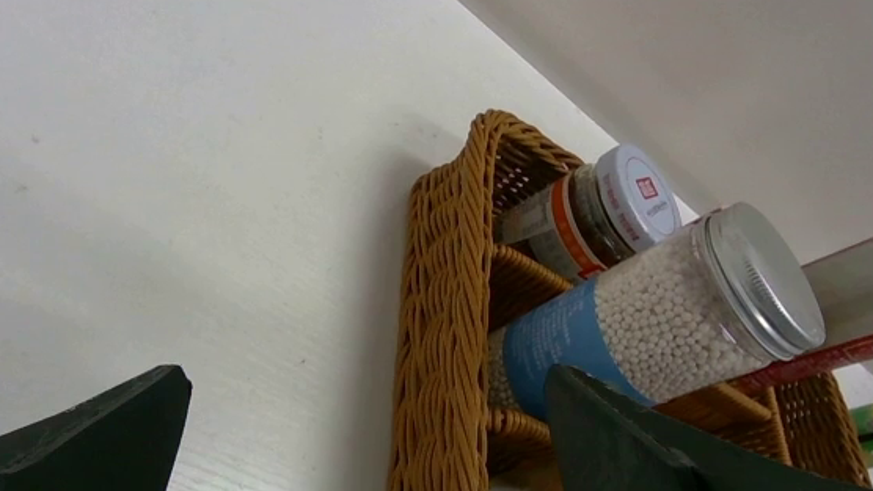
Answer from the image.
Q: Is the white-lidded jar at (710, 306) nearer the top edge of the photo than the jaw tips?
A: yes
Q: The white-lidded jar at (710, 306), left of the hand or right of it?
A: right
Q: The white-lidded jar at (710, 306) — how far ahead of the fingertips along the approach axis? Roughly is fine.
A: 5 cm
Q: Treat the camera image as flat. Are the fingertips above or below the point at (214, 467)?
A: above
